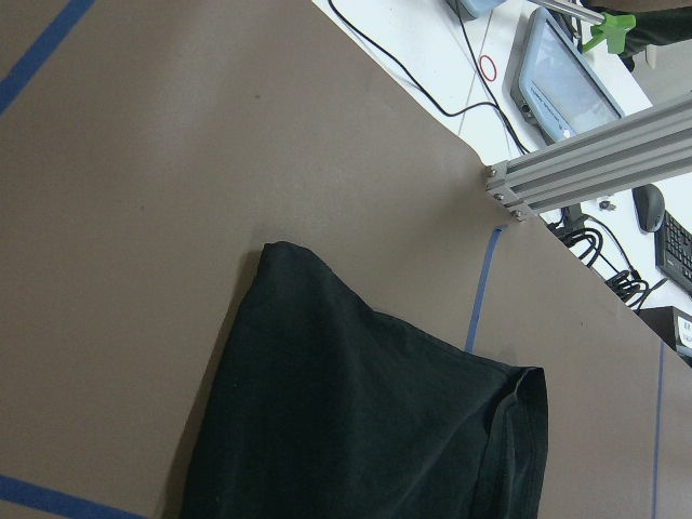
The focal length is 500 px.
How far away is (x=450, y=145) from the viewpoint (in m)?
0.50

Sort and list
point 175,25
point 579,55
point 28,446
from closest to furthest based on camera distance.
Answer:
1. point 28,446
2. point 175,25
3. point 579,55

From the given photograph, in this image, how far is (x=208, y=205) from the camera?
334 mm

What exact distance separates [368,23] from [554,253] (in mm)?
360

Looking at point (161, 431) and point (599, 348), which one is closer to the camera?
point (161, 431)

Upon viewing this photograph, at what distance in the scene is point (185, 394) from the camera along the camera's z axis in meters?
0.30

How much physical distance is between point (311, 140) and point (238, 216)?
0.313 ft

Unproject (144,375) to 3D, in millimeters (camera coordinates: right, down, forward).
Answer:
(-117, 66, 291)

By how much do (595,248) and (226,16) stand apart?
62.2 cm

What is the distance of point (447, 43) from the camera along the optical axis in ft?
2.36

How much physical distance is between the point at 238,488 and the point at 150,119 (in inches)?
9.29

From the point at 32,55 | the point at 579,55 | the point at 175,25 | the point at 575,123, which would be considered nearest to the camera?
the point at 32,55

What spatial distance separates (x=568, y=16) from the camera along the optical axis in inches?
36.38

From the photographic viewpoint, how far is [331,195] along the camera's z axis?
40.0 centimetres

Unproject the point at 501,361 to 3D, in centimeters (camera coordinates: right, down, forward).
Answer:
(15.4, 9.9, 50.0)

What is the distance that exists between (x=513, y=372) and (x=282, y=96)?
1.109 feet

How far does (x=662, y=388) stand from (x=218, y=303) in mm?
679

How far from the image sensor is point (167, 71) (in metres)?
0.33

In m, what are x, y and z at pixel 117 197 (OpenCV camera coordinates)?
(-0.136, -0.039, 0.298)

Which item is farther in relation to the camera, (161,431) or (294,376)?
(294,376)

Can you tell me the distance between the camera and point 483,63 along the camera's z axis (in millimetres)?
769

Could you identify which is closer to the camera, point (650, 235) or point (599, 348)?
point (599, 348)

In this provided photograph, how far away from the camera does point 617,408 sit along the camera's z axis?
2.060 feet
